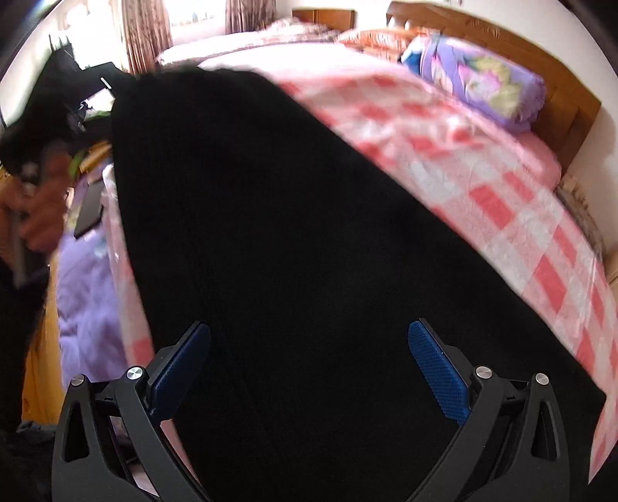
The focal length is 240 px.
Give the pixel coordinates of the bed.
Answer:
[541,162]

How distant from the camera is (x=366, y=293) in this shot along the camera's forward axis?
0.459 feet

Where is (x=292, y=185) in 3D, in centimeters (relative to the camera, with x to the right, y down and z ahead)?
(-1.4, -5.4, 17.8)

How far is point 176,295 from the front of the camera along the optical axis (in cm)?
13.0

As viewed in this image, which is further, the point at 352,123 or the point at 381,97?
the point at 381,97

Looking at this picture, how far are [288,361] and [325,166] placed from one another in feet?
0.50

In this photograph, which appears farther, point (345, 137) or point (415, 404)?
point (345, 137)

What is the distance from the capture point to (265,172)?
0.18 metres

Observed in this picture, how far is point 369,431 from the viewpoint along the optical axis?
98 mm

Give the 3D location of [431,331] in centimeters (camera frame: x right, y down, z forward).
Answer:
(5.3, 3.4, 9.2)

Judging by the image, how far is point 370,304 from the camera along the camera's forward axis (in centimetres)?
13.7

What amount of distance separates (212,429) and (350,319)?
10.2 centimetres

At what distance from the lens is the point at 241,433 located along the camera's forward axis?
0.10 meters

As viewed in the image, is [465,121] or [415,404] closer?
[415,404]

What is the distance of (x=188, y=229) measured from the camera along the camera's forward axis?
0.15 m

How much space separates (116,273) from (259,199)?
0.15 meters

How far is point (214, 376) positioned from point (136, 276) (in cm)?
9.0

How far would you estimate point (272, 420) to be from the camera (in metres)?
0.10
